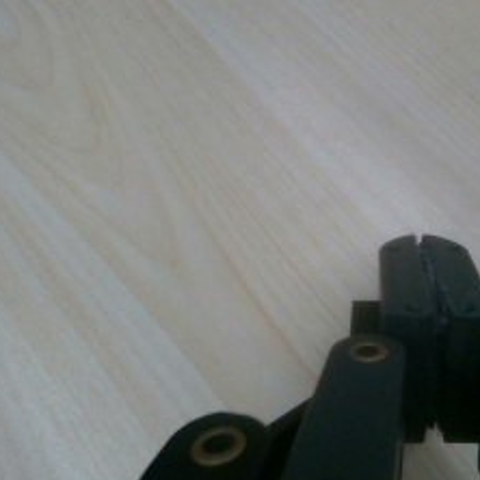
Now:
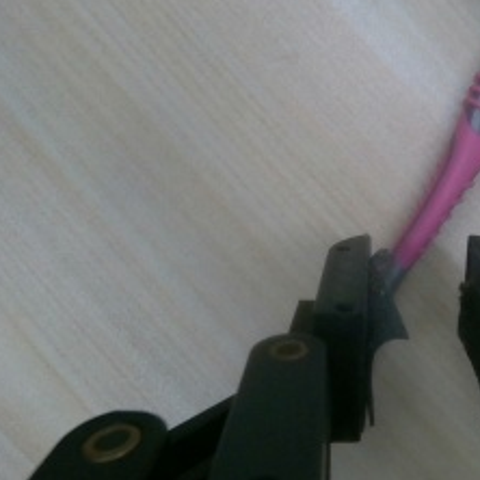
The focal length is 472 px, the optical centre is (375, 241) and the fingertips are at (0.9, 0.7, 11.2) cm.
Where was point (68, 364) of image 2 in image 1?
[280, 305]
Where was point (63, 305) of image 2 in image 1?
[283, 252]
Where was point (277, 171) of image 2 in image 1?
out of view
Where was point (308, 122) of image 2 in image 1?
out of view
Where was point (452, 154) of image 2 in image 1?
out of view
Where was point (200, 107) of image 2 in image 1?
[416, 86]
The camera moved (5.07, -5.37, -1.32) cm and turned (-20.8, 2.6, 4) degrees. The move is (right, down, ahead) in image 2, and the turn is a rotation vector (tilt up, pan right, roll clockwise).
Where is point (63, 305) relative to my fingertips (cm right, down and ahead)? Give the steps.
Match in image 1: (283, 252)
Lens distortion: small
Without the rotation = (283, 252) rotated by (20.8, -2.6, -4) degrees = (249, 81)
Shift in y = 81 - 305 = -224 px
Pixels from centre = 81 - 241 = -160 px
Depth = (focal length * move down - pixels from centre * move ahead) / shift = (472 * (-5.37) - (-160) * (-1.32)) / (-224) = (-2534.64 - 211.2) / (-224) = -2745.84 / (-224) = 12.3 cm
Right of the camera = (x - centre x) * depth / focal length = (63 - 375) * 12.3 / 472 = -8.1 cm
Down from the camera = (y - centre y) * depth / focal length = (305 - 241) * 12.3 / 472 = 1.7 cm
From the fingertips = (right, down, depth) - fingertips = (-8.1, 1.7, 12.3) - (0.9, 0.7, 11.2) = (-9.0, 1.0, 1.1) cm
Would the fingertips close on that exact spot? no
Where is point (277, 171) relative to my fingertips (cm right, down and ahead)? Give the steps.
Match in image 1: out of view, so can't triangulate
Depth by eye: about 12.8 cm
Right of the camera = (x - centre x) * depth / focal length = (277 - 375) * 12.8 / 472 = -2.7 cm
Down from the camera = (y - centre y) * depth / focal length = (171 - 241) * 12.8 / 472 = -1.9 cm
From the fingertips = (right, down, depth) - fingertips = (-2.7, -1.9, 12.8) - (0.9, 0.7, 11.2) = (-3.6, -2.6, 1.6) cm
Would the fingertips close on that exact spot? no
